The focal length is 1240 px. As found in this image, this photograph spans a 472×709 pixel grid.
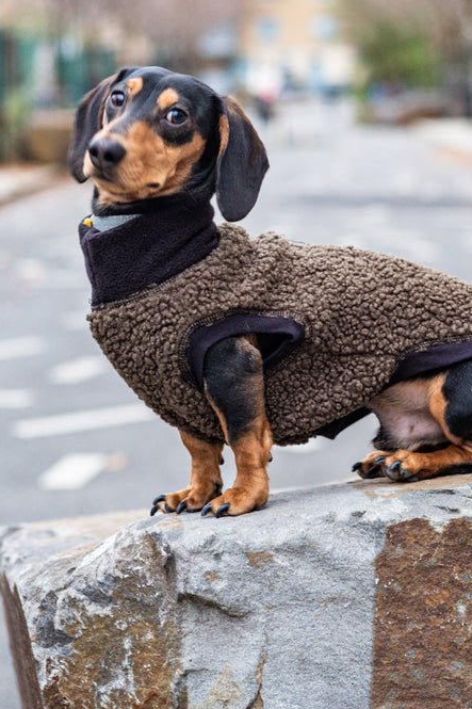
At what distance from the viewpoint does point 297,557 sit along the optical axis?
2486 millimetres

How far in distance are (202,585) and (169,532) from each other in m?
0.13

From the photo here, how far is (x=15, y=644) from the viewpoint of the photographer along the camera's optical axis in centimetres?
305

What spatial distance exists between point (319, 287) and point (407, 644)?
0.79m

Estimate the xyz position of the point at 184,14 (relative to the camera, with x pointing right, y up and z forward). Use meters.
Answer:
(-2.52, 16.72, 60.50)

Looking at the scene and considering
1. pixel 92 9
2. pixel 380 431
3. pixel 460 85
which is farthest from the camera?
pixel 460 85

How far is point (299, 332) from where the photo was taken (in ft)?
8.87

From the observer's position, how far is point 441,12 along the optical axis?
138ft

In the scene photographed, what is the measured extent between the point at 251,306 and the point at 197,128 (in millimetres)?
398

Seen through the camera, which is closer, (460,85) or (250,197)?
(250,197)

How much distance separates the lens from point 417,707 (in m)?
2.49

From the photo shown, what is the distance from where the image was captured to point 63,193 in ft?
70.1

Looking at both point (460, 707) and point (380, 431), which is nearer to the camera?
point (460, 707)

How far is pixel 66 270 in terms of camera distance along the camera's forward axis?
1253 cm

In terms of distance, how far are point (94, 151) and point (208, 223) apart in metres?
0.35

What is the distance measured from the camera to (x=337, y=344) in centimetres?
276

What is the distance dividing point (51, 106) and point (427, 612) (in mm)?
34782

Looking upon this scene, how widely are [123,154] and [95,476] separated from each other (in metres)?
3.70

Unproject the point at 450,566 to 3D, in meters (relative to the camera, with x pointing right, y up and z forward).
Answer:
(0.43, -0.42, 2.47)

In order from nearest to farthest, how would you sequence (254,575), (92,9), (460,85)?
(254,575), (92,9), (460,85)

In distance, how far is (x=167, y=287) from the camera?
2676 mm

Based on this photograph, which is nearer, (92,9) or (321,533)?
(321,533)

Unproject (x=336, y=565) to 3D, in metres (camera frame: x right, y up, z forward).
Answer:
(0.20, -0.42, 2.48)
